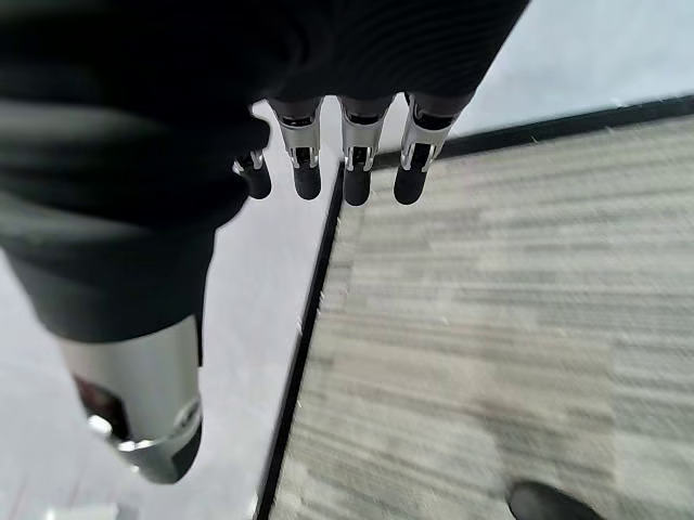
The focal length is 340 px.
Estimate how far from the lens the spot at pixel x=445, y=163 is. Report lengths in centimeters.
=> 79.4
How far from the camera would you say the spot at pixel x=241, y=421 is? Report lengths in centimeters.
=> 62.2
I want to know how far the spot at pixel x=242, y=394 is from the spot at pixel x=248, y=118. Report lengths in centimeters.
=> 62.5
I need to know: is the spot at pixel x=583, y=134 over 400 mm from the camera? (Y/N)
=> Y
